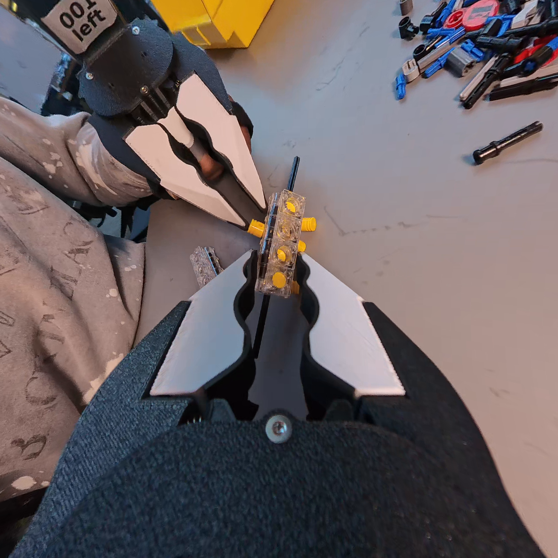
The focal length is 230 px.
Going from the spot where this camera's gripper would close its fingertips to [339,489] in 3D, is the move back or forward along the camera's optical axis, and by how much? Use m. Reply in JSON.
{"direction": "back", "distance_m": 0.109}

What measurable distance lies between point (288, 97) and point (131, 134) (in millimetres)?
156

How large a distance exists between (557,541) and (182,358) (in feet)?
0.449

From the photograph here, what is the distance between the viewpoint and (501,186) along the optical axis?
111 mm

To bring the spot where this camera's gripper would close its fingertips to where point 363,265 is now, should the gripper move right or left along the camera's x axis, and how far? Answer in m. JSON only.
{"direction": "right", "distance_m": 0.051}

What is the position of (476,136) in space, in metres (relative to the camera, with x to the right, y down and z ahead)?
(0.103, -0.074, 0.122)

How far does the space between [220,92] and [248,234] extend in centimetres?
10.4

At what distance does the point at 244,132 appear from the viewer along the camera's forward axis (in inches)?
7.66

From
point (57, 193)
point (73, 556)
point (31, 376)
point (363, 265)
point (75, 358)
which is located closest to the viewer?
point (73, 556)

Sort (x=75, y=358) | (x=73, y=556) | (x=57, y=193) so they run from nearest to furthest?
(x=73, y=556) < (x=75, y=358) < (x=57, y=193)

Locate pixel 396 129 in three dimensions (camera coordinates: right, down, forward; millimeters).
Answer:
(76, -97, 151)

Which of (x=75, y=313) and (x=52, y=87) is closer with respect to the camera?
(x=75, y=313)

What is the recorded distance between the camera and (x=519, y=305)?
97 millimetres

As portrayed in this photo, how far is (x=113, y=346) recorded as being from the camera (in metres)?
0.277

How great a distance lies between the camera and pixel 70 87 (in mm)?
2569

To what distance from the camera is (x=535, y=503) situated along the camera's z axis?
0.269ft

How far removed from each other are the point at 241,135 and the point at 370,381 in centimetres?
16.1

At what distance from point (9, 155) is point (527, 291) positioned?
0.516 metres

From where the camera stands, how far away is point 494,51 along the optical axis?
12.4 centimetres

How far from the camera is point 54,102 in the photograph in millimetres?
2600

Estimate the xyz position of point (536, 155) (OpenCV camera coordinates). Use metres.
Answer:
(0.116, -0.056, 0.106)

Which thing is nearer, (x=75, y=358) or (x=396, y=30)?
(x=396, y=30)

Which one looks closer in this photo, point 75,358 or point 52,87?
point 75,358

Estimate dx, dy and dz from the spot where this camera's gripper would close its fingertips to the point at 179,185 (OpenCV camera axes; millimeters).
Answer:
(-66, -47, 2)

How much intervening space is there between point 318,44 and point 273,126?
0.277 ft

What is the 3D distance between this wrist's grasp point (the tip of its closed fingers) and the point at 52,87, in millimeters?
4047

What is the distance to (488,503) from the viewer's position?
0.147 ft
